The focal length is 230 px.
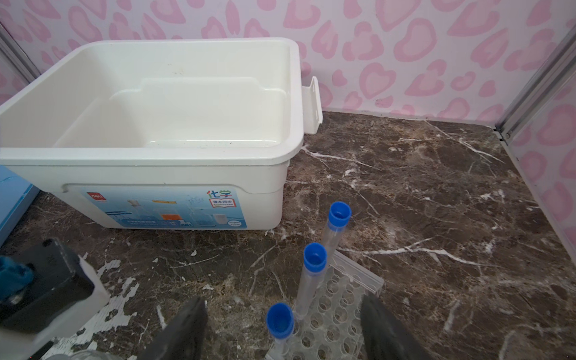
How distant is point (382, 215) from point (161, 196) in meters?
0.309

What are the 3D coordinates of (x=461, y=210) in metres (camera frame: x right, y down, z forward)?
(0.271, 0.044, 0.363)

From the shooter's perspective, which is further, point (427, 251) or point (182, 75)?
point (182, 75)

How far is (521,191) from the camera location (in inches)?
15.18

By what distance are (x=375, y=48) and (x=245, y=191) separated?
0.392m

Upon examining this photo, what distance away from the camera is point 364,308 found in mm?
93

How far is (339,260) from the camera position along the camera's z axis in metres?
0.283

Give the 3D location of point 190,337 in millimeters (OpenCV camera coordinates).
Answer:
(-34, 51, 77)

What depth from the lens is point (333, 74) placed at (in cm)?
49.7

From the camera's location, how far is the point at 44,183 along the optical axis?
23.4 cm

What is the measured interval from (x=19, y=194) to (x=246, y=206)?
41.5 centimetres

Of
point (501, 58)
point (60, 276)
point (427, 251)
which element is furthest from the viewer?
point (501, 58)

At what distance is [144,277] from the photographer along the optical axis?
11.67 inches

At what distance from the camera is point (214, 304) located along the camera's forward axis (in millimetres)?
279

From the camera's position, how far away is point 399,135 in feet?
1.540

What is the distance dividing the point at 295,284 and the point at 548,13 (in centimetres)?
56.8

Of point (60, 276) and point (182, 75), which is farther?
point (182, 75)

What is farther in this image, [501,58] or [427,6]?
[501,58]

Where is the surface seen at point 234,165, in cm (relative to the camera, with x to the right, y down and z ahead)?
(-5.0, -1.3, 21.0)

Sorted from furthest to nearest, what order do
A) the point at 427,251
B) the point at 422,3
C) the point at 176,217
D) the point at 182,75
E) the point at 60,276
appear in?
the point at 422,3, the point at 182,75, the point at 427,251, the point at 176,217, the point at 60,276

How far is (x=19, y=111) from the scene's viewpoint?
0.243 meters

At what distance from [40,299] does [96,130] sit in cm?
30.7

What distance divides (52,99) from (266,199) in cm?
29.8
